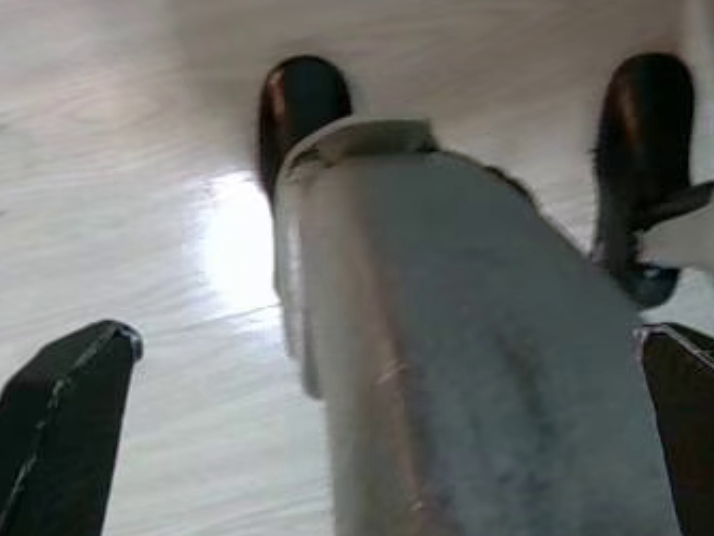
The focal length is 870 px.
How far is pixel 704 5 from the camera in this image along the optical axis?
1.994 ft

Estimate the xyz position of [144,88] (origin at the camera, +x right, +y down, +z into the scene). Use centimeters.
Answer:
(-14.4, -12.2, 57.8)

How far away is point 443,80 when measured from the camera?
593mm

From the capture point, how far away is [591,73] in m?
0.613

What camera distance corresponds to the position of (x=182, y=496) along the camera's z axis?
678 mm

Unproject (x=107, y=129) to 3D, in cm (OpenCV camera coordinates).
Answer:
(-17.0, -9.5, 58.3)

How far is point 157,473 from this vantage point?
670 millimetres

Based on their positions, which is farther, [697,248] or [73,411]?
[697,248]

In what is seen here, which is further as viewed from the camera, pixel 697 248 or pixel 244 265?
pixel 244 265

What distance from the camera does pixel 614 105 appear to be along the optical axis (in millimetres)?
622

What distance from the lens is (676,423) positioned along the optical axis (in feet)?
0.349

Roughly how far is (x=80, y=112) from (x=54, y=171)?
0.150 feet

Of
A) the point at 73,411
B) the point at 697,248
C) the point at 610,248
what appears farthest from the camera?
the point at 610,248

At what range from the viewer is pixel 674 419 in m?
0.107

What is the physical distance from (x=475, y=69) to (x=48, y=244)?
0.321m

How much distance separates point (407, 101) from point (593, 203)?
0.161 m

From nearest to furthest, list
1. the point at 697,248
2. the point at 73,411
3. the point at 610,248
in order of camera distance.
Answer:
the point at 73,411 → the point at 697,248 → the point at 610,248

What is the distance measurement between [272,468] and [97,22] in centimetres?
35.5

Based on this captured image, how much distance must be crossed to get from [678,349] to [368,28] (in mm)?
500

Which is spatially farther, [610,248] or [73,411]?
[610,248]

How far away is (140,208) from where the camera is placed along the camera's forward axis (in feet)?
1.969

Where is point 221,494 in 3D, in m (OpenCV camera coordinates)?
(-0.105, 0.173, 0.682)

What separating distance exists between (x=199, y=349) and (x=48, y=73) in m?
0.224
